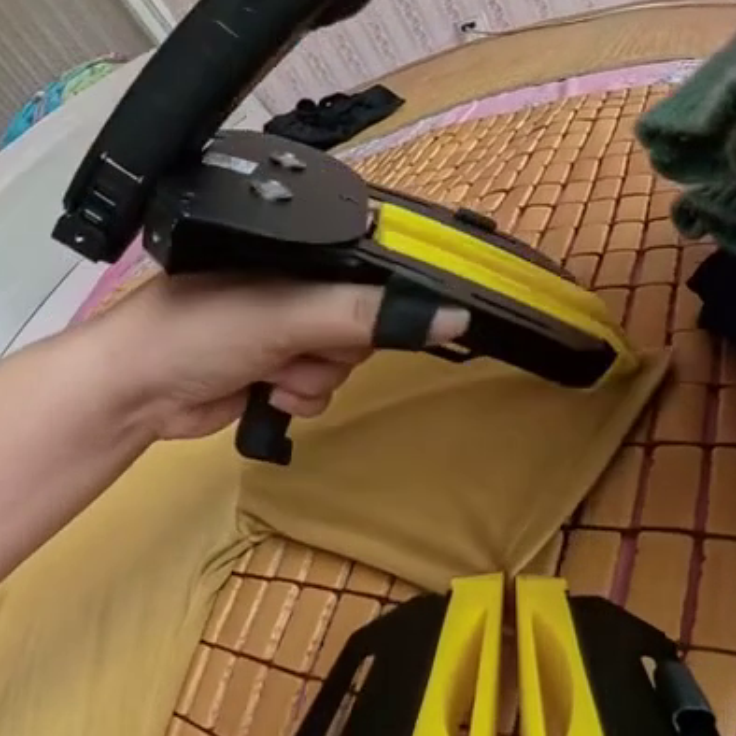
Pixel (219, 503) is at a depth of 341 mm.
From pixel (215, 695) to pixel (647, 247) it is 358 mm.
Looking through the camera, pixel (652, 357) is about 233 mm away.
The camera sees pixel (116, 565) at a depth of 377 mm.
Along the camera's viewing axis, pixel (701, 135) is 155 mm out.
Of pixel (647, 247) and pixel (215, 695), the more distant from the viewpoint is pixel (647, 247).
In camera coordinates, pixel (675, 382) has a depth of 218 mm.
